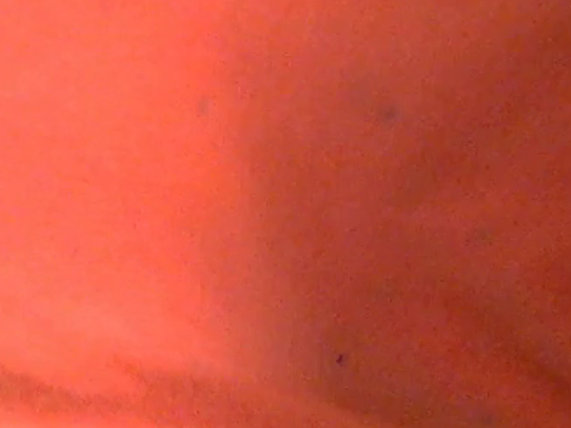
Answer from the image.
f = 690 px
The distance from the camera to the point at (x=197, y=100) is 12.8 centimetres.
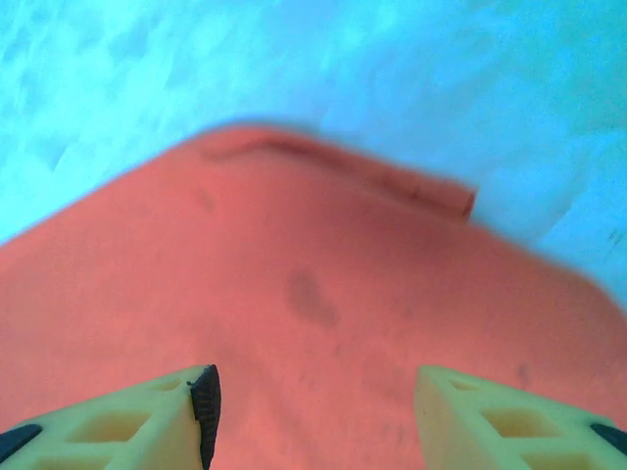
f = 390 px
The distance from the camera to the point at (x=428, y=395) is 8.2 centimetres.
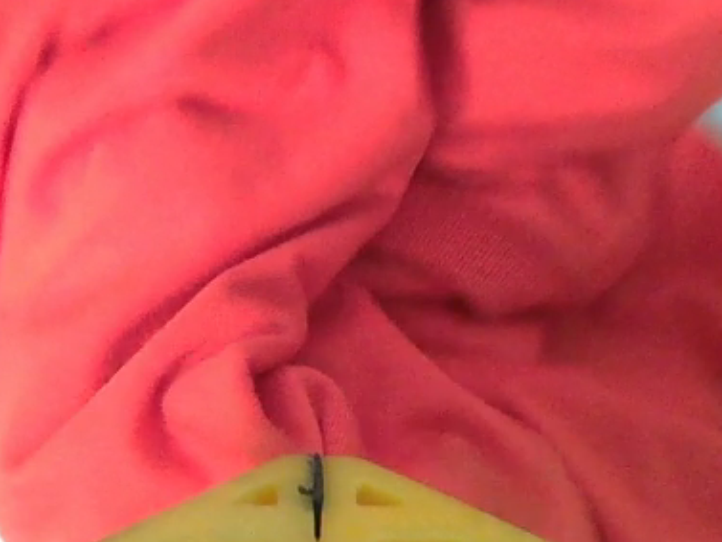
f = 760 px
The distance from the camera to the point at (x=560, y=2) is 18.5 centimetres.
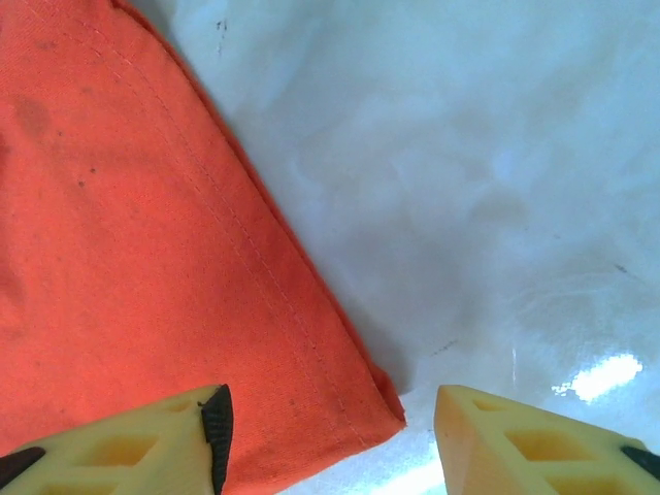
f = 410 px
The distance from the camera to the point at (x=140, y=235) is 13.3 centimetres.
